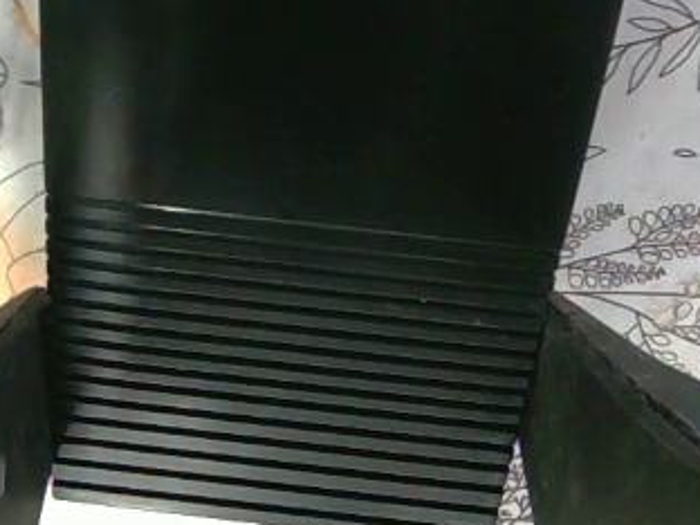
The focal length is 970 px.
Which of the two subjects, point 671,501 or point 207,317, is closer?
point 671,501

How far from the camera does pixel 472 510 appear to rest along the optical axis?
143 mm

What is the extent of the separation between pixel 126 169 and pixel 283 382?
0.036 meters

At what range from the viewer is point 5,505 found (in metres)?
0.113

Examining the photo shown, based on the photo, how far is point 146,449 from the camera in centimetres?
13.8

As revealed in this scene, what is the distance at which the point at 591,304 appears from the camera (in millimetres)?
157

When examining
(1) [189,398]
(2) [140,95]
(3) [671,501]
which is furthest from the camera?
(1) [189,398]

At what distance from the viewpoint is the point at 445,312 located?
0.415ft

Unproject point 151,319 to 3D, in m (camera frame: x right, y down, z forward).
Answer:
(-0.026, 0.007, 0.128)

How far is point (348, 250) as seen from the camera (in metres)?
0.122

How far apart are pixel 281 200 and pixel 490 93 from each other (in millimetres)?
28

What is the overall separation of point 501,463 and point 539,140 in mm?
49

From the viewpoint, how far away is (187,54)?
109 mm

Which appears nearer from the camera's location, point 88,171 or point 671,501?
point 671,501

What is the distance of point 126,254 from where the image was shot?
123 millimetres

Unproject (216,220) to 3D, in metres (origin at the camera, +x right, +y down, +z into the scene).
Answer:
(-0.017, -0.005, 0.120)

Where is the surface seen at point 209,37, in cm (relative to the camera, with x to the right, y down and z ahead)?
(-1.6, -2.6, 10.8)

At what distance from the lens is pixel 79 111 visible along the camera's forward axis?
0.372 ft

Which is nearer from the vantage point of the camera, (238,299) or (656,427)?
(656,427)

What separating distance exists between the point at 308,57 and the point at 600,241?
63 millimetres

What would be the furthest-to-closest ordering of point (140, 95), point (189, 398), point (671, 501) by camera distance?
point (189, 398)
point (140, 95)
point (671, 501)

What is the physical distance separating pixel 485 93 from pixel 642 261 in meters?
0.055
